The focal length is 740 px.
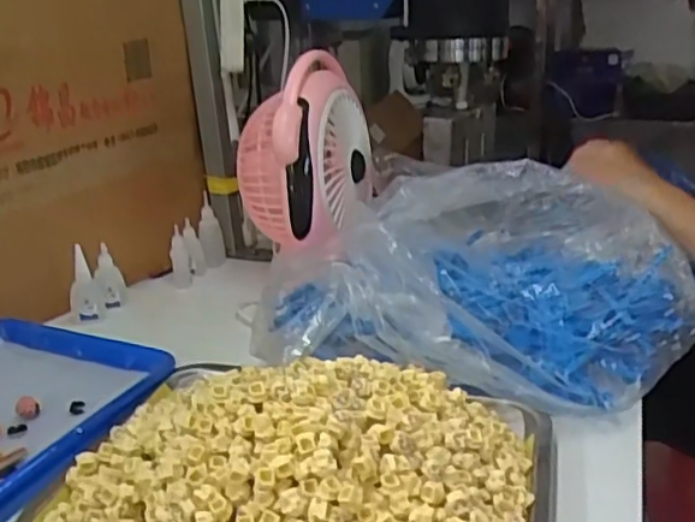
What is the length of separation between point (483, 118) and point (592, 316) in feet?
2.173

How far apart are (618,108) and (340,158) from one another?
211.6 centimetres

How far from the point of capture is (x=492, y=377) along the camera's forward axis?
2.073ft

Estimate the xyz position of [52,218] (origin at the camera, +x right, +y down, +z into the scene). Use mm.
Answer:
(-333, -48, 837)

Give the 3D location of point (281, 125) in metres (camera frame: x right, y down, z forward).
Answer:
(-0.076, -0.157, 0.864)

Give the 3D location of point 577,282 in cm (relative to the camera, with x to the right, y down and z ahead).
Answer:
(22.8, 2.1, 73.6)

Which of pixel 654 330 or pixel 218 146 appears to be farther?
pixel 218 146

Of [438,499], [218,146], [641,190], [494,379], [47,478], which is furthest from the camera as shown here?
[218,146]

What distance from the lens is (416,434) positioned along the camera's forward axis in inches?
20.08

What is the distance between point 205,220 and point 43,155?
258 millimetres

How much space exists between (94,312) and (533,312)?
19.68 inches

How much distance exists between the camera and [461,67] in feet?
3.836

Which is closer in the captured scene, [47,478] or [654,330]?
[47,478]

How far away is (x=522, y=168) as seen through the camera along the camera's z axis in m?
0.781

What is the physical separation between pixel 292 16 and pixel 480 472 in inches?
36.12

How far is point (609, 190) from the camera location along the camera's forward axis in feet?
2.603

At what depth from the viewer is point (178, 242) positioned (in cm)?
97.7

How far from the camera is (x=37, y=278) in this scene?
826 millimetres

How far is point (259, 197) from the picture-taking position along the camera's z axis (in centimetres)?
88.5

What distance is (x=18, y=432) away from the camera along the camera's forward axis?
0.632 meters

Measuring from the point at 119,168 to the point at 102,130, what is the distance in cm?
5.0

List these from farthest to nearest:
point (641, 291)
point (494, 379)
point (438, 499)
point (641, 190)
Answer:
point (641, 190)
point (641, 291)
point (494, 379)
point (438, 499)
